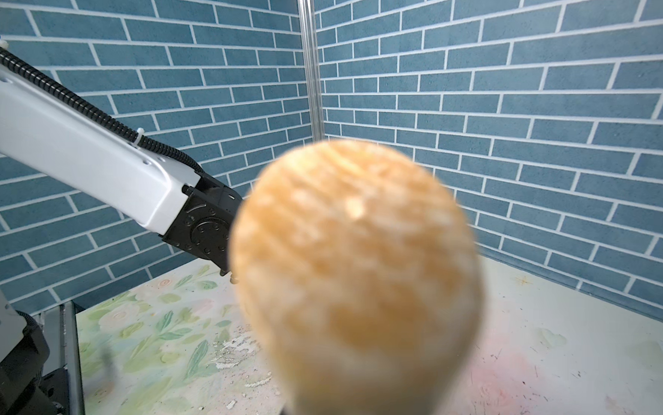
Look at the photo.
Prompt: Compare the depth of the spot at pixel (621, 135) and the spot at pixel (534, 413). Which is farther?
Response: the spot at pixel (621, 135)

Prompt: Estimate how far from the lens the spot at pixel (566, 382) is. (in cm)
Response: 32.9 centimetres

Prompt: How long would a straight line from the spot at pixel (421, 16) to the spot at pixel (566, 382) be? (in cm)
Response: 67.7 centimetres

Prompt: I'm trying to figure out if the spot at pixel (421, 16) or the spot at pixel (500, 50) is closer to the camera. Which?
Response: the spot at pixel (500, 50)

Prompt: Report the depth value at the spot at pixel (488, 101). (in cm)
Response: 51.8 centimetres

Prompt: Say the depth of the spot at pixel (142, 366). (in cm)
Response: 42.4 centimetres

